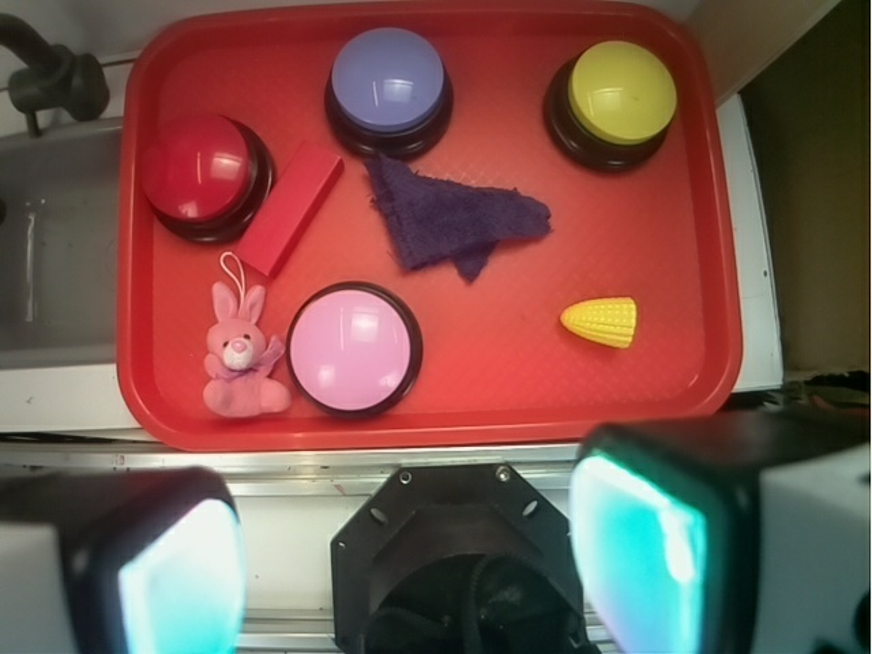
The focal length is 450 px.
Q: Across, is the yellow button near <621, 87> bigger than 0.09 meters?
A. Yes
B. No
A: B
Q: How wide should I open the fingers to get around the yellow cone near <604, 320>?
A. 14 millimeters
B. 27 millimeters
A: B
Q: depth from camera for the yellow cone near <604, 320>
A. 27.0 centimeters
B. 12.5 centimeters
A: A
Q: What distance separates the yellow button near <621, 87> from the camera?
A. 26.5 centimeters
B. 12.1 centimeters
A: A
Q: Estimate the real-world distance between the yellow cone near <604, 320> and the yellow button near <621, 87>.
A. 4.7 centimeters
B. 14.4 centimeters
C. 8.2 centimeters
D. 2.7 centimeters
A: B
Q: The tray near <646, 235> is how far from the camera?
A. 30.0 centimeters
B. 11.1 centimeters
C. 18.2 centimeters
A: A
